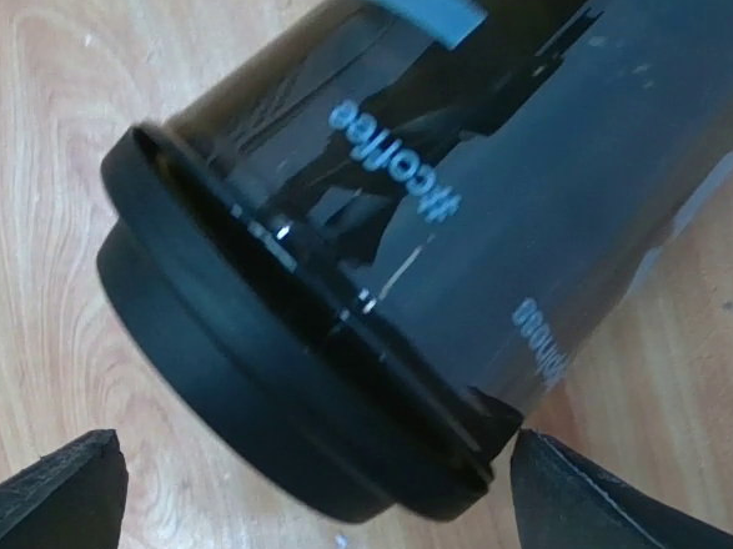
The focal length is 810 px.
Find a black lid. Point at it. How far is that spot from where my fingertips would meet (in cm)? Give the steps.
Where the fingertips would meet: at (313, 455), depth ≈ 14.9 cm
Black lid: at (357, 463), depth ≈ 11.1 cm
Forward = object depth - fingertip depth = 11.1 - 14.9 = -3.8 cm
Right of the fingertips ≈ 0.6 cm
Down from the fingertips ≈ -0.3 cm
Straight-line distance = √(forward² + right² + down²) = √((-3.8)² + 0.6² + (-0.3)²) = 3.9 cm
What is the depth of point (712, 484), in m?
0.183
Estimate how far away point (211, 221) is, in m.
0.106
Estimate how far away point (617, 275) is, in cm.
12.8
